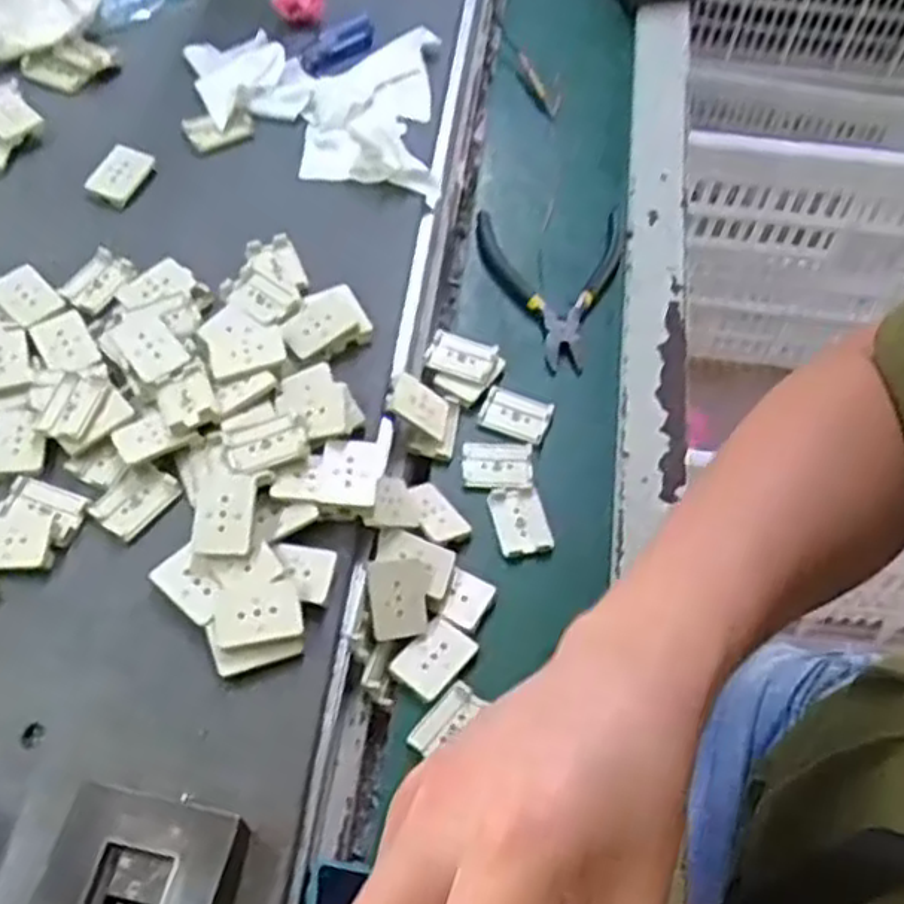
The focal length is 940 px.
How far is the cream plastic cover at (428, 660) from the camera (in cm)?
45.5
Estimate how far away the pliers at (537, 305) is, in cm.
57.4
